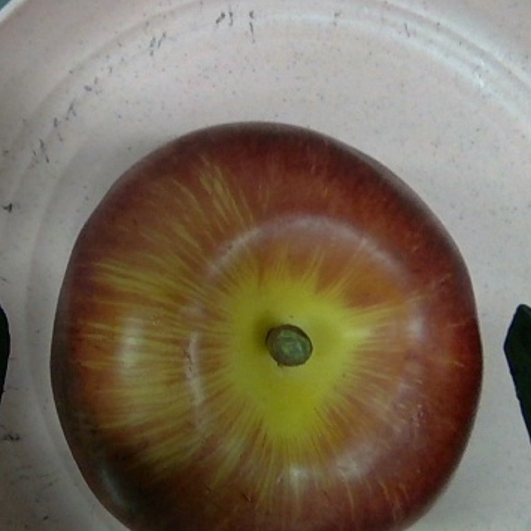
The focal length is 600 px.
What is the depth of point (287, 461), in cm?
8.7
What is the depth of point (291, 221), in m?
0.09
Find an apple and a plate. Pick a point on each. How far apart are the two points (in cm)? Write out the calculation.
Apple: at (267, 348), depth ≈ 8.9 cm
Plate: at (367, 24), depth ≈ 18.0 cm
Gap across the image ≈ 8.8 cm
Depth gap = 18.0 − 8.9 = 9.1 cm
Straight-line distance = √(gap across the image² + depth gap²) = √(8.8² + 9.1²) = 12.7 cm
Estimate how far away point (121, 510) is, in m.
0.09
